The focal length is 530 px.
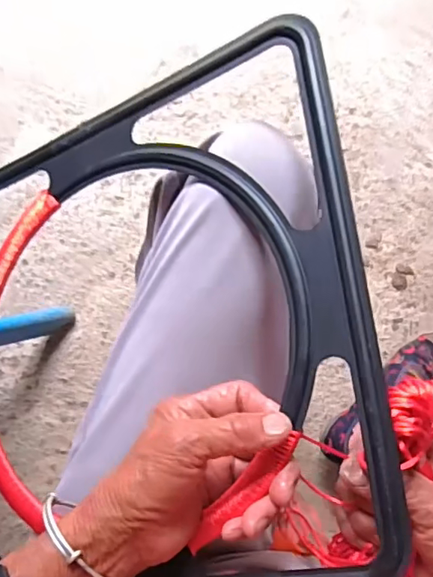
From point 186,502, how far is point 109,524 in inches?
1.73

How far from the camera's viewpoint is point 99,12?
954mm

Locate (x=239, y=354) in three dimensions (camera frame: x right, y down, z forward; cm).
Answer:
(1.4, 4.5, 33.7)

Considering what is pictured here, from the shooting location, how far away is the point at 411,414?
0.910 ft

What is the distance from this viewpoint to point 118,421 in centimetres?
33.0

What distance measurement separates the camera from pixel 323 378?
779mm

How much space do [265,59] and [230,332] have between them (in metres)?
0.641

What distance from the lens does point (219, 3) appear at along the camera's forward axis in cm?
94.4

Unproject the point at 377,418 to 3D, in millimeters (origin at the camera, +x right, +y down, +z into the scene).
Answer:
(85, 70, 268)

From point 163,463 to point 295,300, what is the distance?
0.394ft

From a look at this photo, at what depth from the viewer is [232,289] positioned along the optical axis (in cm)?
33.9

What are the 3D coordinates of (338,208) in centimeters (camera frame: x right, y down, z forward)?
(6.7, -3.8, 31.0)

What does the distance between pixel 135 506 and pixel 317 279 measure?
159mm

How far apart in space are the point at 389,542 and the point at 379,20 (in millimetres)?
824

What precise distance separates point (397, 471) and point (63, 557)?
18.0 cm

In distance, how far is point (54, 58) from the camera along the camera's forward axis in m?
0.937

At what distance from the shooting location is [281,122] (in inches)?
33.86

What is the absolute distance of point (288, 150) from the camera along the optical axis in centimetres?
36.3
